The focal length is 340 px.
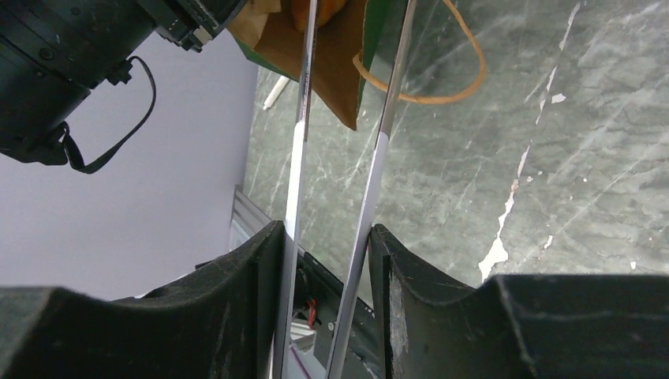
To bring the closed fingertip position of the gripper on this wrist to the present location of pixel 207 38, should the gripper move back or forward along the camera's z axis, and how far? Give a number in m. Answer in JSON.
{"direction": "forward", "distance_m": 0.051}

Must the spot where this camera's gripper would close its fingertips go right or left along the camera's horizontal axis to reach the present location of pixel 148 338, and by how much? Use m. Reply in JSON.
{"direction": "left", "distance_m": 0.022}

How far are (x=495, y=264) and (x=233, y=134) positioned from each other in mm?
531

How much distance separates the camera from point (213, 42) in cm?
58.1

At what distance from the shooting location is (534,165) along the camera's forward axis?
0.25 meters

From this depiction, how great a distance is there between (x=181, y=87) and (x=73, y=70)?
429mm

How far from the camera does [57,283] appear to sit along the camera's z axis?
21.97 inches

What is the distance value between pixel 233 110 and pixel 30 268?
0.41 metres

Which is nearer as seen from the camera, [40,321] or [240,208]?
[40,321]

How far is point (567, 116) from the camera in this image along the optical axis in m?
0.24

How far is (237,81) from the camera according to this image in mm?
629

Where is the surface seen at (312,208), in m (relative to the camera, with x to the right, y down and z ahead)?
(-0.040, 0.029, 0.487)

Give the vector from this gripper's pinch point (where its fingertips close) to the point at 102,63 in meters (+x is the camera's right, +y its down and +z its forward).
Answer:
(-0.126, -0.088, 0.039)

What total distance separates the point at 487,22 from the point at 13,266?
0.71 metres

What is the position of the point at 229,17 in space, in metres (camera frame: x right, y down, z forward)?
(-0.069, -0.105, 0.211)

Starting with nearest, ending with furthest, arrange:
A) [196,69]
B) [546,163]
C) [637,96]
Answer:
1. [637,96]
2. [546,163]
3. [196,69]

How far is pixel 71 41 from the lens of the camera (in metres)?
0.17

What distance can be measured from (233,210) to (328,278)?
33.9cm

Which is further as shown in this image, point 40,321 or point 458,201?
point 458,201

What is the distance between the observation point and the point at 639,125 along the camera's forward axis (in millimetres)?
206

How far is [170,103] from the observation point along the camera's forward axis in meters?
0.57

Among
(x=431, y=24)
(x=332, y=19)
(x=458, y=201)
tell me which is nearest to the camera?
(x=332, y=19)

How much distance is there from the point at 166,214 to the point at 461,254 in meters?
0.54

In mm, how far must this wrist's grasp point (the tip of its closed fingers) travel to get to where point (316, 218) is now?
333

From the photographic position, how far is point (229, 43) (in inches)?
23.57

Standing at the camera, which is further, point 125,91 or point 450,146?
point 125,91

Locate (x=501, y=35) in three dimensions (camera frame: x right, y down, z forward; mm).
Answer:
(129, -122, 272)
